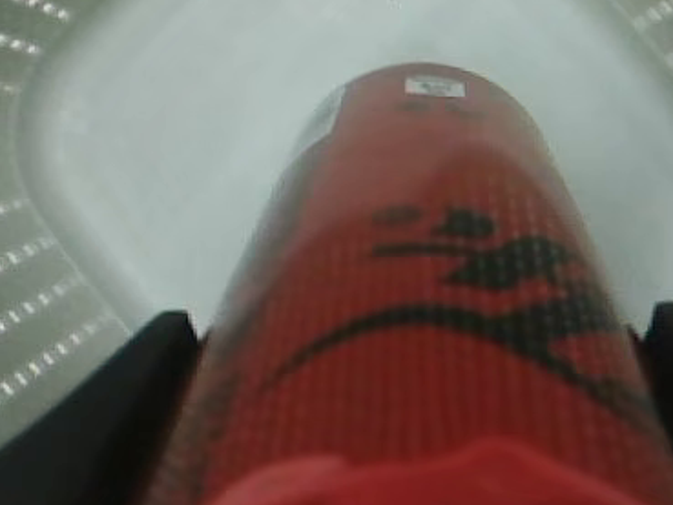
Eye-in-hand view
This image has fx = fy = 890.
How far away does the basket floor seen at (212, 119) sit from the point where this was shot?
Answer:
21.0 cm
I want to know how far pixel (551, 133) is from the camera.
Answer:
20.1 cm
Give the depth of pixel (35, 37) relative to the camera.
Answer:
20.9 cm
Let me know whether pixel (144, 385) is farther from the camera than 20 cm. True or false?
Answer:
False
